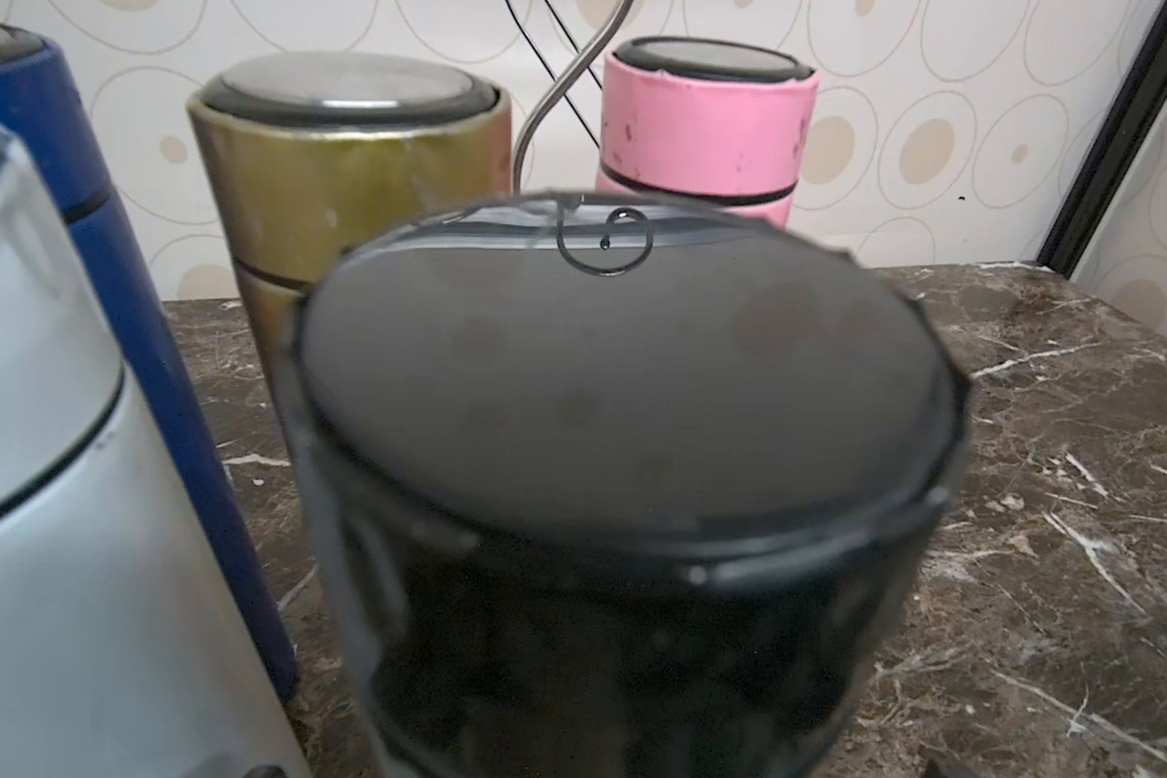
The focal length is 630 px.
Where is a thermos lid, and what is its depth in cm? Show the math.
Position in the image: (703, 59)
Edges: (615, 51), (811, 68)
Size in pixels = sqrt((811 - 615)^2 + (68 - 51)^2) = 197 px
Actual size ≈ 5.6 cm
Distance = focal length * actual size / size in pixels = 630 * 5.6 / 197 = 17.9 cm
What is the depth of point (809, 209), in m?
0.63
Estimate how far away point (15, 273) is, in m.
0.07
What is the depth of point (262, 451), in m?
0.37
